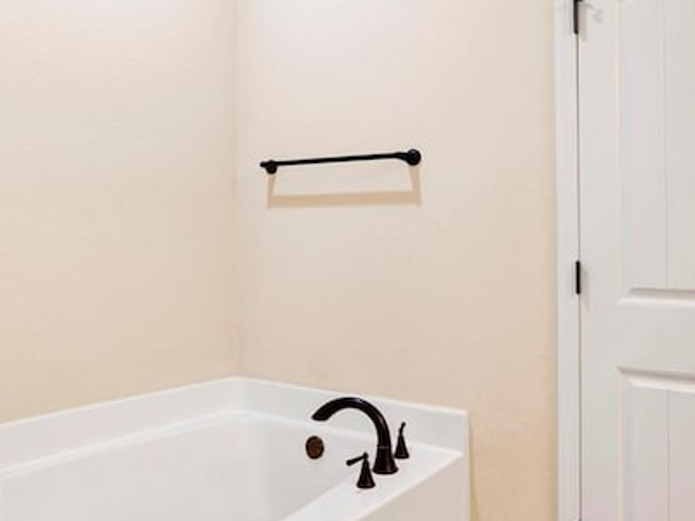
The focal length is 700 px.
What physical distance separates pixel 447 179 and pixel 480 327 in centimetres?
48

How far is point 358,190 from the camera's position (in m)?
2.46

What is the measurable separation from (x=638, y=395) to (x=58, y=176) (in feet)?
5.93

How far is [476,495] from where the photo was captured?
2226mm

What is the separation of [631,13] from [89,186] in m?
1.69

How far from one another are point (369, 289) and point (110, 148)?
981 mm

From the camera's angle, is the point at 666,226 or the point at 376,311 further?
the point at 376,311

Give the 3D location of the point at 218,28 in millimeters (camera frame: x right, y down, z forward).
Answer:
(-498, -891, 2685)

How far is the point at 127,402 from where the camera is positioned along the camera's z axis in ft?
7.60

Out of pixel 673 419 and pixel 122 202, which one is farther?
pixel 122 202

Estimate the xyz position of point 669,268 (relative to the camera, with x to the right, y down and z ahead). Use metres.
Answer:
(0.86, 0.02, 1.90)

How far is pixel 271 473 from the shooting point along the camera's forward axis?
8.20 feet

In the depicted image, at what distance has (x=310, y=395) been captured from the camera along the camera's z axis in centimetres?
254

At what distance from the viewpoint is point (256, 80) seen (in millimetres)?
2712

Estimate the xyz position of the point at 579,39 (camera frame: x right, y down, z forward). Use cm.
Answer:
(66, -63, 202)

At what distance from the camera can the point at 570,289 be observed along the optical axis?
204cm

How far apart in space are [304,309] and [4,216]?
1.06 m

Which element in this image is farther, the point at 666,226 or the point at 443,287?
the point at 443,287

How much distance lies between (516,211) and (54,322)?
1.45 meters

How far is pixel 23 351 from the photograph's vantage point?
2.04 meters

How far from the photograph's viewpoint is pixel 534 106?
212cm
